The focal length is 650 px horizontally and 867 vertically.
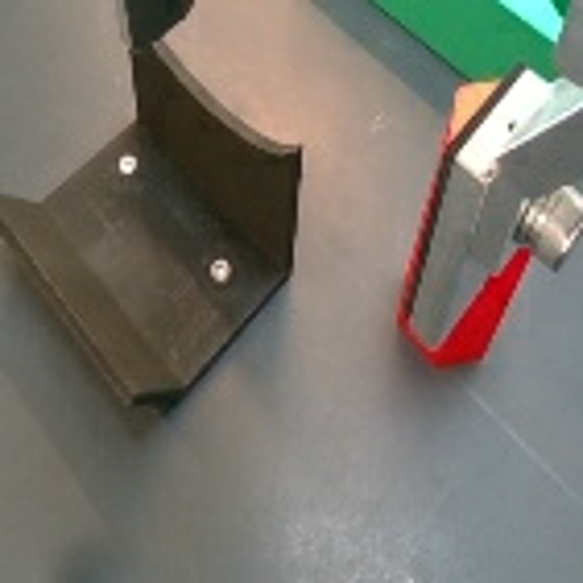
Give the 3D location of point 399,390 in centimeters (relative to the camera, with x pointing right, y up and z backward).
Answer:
(5.2, -3.6, -32.0)

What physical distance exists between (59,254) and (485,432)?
217mm

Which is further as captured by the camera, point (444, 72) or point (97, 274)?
point (444, 72)

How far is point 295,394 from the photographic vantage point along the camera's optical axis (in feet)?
1.032

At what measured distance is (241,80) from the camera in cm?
40.3

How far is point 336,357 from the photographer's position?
325 mm

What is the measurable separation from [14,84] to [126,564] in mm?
240

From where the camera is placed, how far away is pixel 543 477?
30.6 centimetres

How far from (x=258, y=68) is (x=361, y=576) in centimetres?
24.2

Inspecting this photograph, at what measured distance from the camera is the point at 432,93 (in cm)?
40.9

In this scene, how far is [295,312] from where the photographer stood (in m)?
0.334

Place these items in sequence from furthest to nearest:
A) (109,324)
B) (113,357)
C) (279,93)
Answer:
(279,93) > (109,324) > (113,357)

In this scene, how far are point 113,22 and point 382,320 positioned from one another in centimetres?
23.5

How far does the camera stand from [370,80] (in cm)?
41.0

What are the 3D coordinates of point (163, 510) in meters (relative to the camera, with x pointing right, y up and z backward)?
(-0.057, -0.073, -0.286)

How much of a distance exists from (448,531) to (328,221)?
0.138 meters

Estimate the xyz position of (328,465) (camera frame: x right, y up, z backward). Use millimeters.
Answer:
(17, -60, -301)

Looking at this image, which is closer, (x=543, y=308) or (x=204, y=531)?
(x=204, y=531)

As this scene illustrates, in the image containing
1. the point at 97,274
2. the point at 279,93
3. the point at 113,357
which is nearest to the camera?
the point at 113,357

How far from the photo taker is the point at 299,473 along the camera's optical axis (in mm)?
298

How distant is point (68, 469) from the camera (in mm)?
291

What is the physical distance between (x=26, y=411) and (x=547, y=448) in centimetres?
24.7

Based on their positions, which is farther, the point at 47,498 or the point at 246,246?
the point at 246,246
